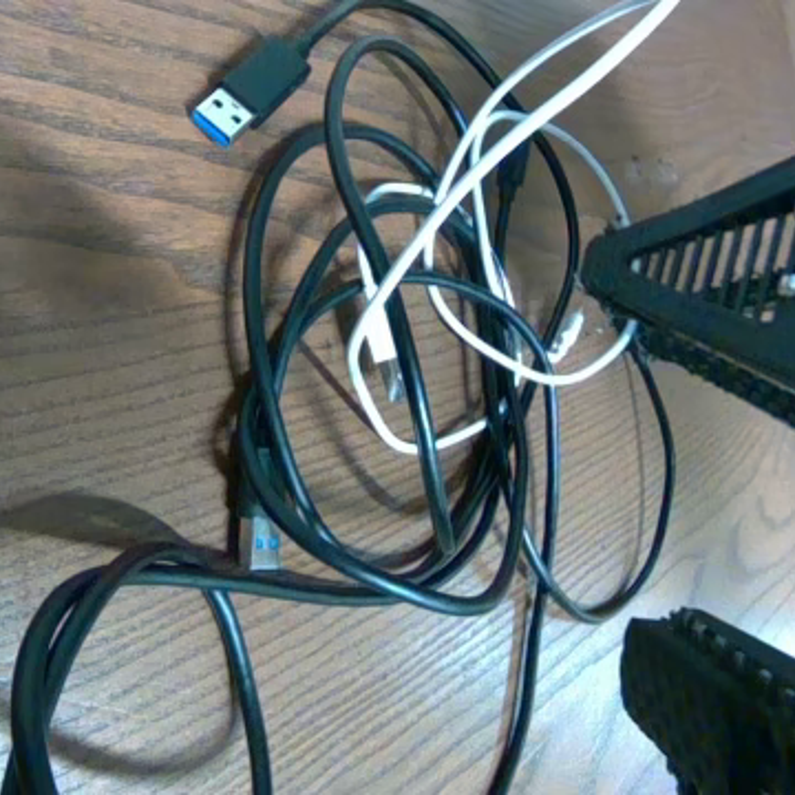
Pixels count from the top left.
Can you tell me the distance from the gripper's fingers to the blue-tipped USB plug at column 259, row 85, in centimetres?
15.3 centimetres
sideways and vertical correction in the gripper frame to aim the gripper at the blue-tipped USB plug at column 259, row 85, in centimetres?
1.1 centimetres left, then 6.3 centimetres up
